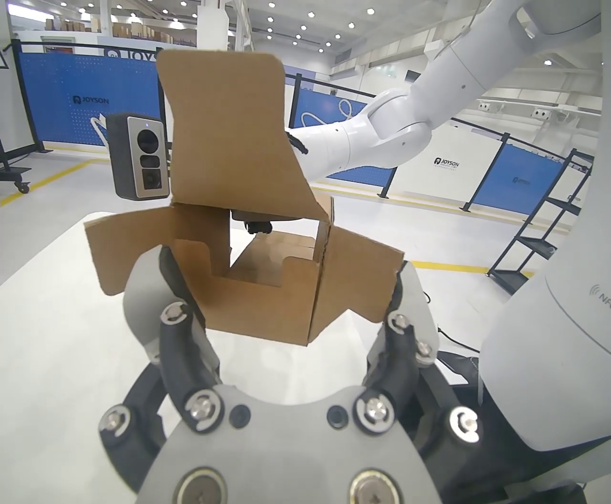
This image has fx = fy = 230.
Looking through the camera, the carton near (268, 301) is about 13 centimeters away.
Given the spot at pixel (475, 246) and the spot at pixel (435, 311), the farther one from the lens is the spot at pixel (475, 246).
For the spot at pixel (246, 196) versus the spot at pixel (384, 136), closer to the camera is the spot at pixel (246, 196).
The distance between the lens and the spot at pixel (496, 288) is 179 centimeters.
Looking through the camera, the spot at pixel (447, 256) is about 212 centimeters away.
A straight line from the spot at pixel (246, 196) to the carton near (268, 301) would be 6 centimeters long.
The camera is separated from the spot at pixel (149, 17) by 374 centimeters.
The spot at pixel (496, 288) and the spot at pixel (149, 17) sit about 660 centimeters from each other.
